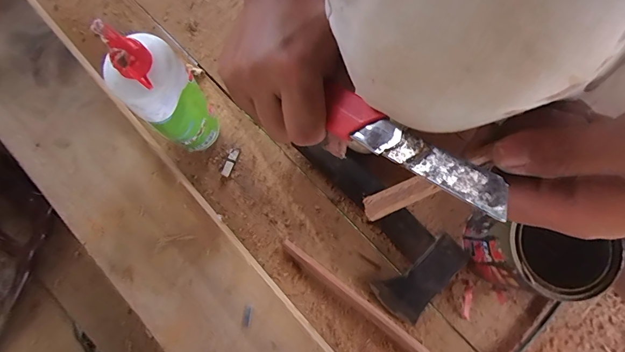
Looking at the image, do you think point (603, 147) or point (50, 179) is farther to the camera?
point (50, 179)

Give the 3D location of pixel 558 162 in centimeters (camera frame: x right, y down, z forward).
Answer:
(11.0, -0.6, 17.1)

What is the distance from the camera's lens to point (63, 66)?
45.1cm

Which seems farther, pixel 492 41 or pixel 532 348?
pixel 532 348

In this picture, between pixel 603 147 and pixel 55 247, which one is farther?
pixel 55 247

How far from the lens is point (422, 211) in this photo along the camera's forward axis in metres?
0.51

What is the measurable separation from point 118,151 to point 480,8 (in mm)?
407

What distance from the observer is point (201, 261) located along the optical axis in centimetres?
40.8

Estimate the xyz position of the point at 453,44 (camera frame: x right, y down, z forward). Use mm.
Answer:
(53, -49, 143)

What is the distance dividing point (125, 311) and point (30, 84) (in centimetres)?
28.9

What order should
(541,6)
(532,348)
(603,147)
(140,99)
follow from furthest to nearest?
(532,348), (140,99), (603,147), (541,6)

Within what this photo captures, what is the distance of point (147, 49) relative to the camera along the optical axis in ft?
1.12

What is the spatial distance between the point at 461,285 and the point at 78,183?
47.0cm

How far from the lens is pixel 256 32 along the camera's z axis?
9.56 inches

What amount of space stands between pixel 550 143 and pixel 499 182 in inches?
1.18

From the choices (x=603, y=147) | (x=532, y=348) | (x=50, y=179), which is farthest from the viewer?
(x=532, y=348)

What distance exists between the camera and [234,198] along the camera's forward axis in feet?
1.65

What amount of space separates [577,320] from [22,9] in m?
0.79

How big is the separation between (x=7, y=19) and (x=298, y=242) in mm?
436

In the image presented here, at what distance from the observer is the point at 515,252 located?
376 millimetres

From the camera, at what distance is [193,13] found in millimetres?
552

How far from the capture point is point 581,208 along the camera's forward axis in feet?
0.56

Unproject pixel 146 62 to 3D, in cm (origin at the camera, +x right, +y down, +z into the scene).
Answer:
(-14.3, -9.8, 33.0)
